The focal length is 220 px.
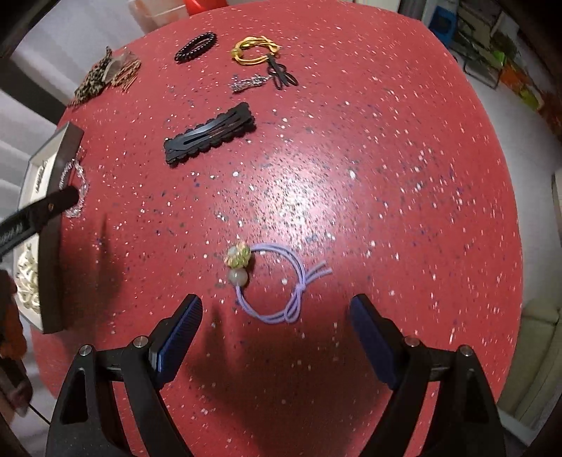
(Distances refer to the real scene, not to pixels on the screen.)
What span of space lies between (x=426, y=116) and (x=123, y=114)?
13.41 inches

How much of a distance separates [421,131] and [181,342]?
0.234 metres

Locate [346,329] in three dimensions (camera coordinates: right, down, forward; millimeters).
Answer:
(48, 61, 132)

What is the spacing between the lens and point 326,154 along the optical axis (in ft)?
0.490

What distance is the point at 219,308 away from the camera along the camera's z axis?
0.468 ft

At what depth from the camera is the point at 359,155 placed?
147mm

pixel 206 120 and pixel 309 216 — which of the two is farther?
pixel 206 120

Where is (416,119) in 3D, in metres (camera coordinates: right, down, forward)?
(0.131, -0.112, 0.146)

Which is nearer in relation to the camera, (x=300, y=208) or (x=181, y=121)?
(x=300, y=208)

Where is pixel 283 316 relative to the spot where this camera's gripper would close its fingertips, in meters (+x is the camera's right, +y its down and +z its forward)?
(0.005, 0.014, 0.008)

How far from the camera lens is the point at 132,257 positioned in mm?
156

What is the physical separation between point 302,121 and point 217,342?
0.182m

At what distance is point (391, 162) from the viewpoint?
0.143 metres

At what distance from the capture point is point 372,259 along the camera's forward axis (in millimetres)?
136

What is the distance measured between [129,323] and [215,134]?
17.8cm

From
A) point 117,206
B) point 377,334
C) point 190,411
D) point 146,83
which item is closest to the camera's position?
point 377,334

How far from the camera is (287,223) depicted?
0.146 meters

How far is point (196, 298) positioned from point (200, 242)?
0.176 feet

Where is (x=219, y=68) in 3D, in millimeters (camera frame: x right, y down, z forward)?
(-62, -187, 176)

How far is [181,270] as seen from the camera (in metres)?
0.149

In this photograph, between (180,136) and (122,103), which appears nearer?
(180,136)

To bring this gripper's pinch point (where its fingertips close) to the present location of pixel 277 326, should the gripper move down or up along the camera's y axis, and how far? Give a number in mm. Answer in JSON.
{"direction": "down", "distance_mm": 21}

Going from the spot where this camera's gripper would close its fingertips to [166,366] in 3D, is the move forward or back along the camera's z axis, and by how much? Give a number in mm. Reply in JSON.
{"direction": "back", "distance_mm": 64}

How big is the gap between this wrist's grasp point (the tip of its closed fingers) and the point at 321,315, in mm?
33

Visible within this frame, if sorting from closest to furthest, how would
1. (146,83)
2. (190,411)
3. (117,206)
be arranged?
(190,411)
(117,206)
(146,83)

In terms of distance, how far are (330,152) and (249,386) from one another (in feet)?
0.607

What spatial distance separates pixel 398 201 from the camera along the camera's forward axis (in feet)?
0.457
